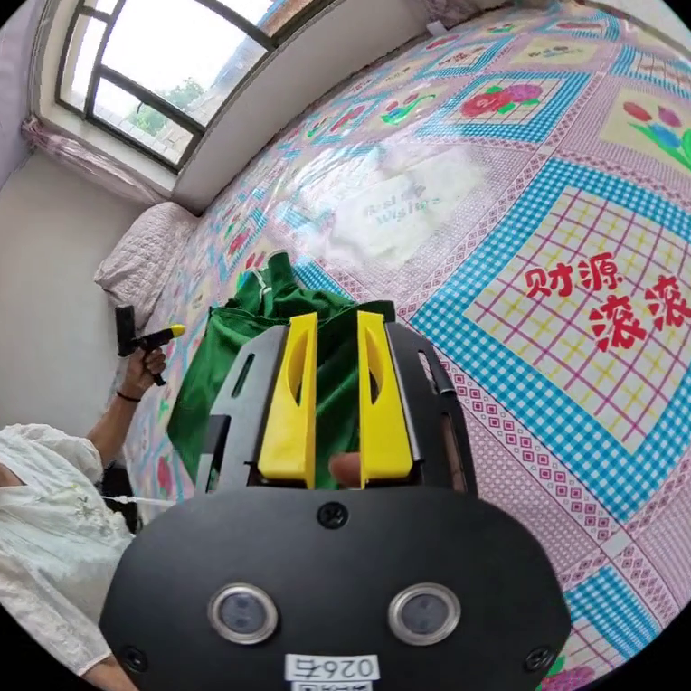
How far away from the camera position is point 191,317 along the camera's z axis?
0.957 m

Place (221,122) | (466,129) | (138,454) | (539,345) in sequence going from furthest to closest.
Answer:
(221,122) → (138,454) → (466,129) → (539,345)

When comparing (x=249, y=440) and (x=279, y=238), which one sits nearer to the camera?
(x=249, y=440)

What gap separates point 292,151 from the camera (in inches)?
36.66

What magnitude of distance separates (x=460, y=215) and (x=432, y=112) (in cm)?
37.0

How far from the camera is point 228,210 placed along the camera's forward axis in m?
1.282

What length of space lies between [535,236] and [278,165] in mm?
1184

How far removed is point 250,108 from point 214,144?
46.6 cm

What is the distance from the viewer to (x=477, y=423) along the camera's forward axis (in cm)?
21.5

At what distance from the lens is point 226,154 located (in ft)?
5.082

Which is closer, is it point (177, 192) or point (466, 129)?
point (466, 129)

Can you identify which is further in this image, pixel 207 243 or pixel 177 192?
pixel 177 192

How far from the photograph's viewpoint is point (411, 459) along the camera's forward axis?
0.065 meters

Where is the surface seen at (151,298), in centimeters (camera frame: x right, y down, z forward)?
(-172.0, -37.9, 183.6)

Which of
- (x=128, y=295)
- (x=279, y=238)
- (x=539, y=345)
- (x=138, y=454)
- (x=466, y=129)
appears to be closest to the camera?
(x=539, y=345)

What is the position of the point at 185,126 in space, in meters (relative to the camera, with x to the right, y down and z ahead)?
(-1.403, -1.874, 1.414)

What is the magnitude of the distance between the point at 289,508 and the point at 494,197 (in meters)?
0.375

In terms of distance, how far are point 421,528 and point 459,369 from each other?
0.727ft

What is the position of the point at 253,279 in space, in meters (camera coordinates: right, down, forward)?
(-0.230, -0.161, 0.594)

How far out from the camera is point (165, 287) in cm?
182.8

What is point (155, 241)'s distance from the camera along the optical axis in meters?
1.825

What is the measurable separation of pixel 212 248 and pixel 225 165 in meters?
1.154

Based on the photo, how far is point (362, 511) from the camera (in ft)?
0.160
